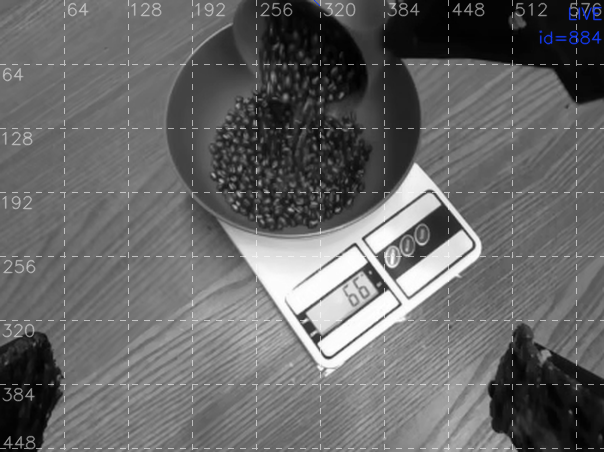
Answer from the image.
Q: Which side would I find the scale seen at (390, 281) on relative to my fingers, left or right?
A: Right.
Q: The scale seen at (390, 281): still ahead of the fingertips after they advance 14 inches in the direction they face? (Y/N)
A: N.
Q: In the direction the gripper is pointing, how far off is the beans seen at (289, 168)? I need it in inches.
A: ~9.4 inches.
